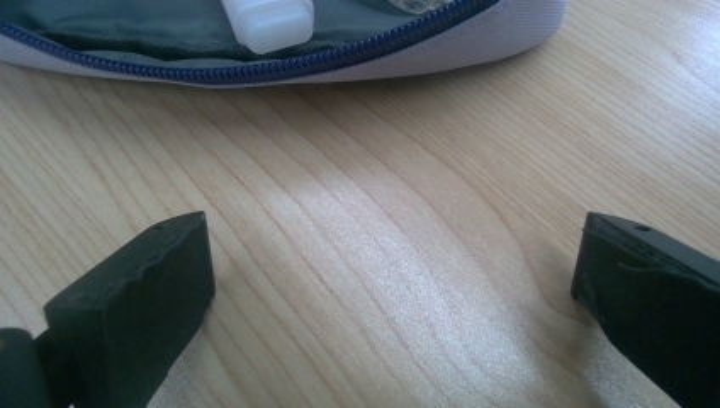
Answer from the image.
Question: Could you estimate how much farther the point at (527,128) is from the camera than the point at (31,322)? Give it in cm. No need to be exact. Tell me briefly.
Answer: 3 cm more distance.

Question: Could you estimate how much farther the point at (296,118) is from the camera than the point at (416,46)? Give it in cm. No need to be exact. Tell me briefly.
Answer: 2 cm more distance.

Question: Distance between the point at (228,300) and the point at (231,164) please
Give it in cm. No need to be exact. Tell me briefly.
Answer: My estimate is 4 cm.

Question: depth check: the point at (282,388) beyond the point at (231,164)? (Y/N)
Answer: N

Question: What's the camera depth reading for the point at (228,300)? Give it in cm. No need to be exact. Tell me briefly.
Answer: Roughly 10 cm.

Question: What is the direct line distance between the point at (416,46) and the point at (282,388)? Give it in cm. No need to be exact. Tell me briefly.
Answer: About 9 cm, straight-line.

